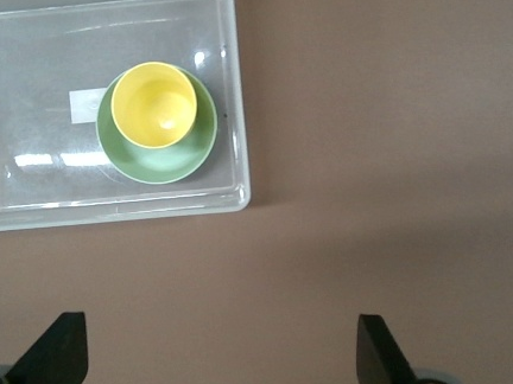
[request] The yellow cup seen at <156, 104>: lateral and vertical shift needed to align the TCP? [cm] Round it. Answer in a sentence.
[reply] Centering the claw on the yellow cup seen at <156, 104> means moving it 8 cm left and 10 cm up.
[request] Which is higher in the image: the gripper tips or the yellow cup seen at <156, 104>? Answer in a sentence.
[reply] The yellow cup seen at <156, 104> is higher in the image.
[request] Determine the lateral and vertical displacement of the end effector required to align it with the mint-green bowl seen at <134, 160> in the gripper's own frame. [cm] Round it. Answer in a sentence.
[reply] The in-plane displacement from the gripper axis to the mint-green bowl seen at <134, 160> amounts to 11 cm left and 4 cm up.
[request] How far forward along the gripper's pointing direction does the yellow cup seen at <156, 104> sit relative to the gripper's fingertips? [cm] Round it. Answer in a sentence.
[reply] For the fingertips to be even with the yellow cup seen at <156, 104>, the arm must advance 28 cm.
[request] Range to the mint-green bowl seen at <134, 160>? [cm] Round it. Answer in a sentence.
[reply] The depth of the mint-green bowl seen at <134, 160> is 48 cm.
